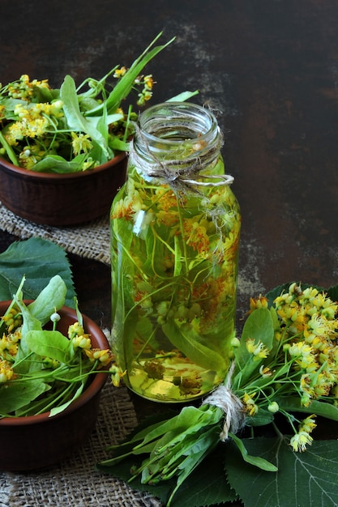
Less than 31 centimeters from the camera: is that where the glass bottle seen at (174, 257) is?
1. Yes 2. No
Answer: 2
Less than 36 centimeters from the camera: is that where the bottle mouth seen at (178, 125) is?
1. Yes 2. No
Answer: 2
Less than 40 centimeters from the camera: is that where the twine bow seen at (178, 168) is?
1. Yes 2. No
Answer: 2
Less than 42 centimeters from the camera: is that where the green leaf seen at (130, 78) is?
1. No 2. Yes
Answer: 1
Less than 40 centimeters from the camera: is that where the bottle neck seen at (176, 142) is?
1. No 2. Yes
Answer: 1
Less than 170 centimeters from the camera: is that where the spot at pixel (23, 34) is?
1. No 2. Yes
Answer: 2
